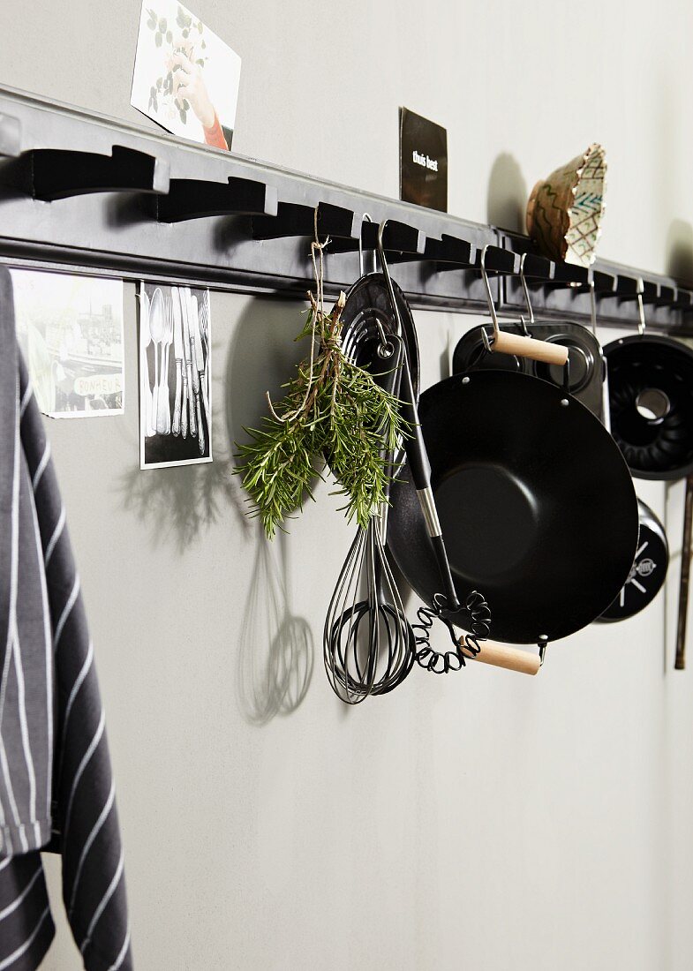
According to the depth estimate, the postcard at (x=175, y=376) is 1.06 meters from the camera.
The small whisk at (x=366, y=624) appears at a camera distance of 1.29 meters.
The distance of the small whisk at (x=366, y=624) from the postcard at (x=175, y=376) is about 0.36 meters.
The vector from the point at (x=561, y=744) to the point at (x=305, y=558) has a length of 0.62 meters.
